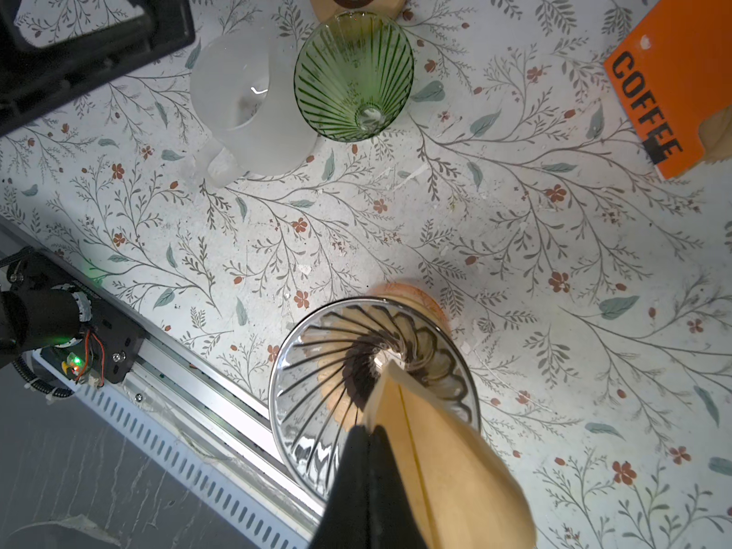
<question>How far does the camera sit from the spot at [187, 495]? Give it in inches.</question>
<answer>14.1</answer>
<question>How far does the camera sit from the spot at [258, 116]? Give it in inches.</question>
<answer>9.8</answer>
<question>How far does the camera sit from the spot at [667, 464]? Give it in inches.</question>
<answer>10.4</answer>
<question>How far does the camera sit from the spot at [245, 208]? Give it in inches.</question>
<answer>13.5</answer>
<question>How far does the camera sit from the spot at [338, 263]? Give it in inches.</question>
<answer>12.7</answer>
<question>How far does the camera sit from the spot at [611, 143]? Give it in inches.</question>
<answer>10.6</answer>
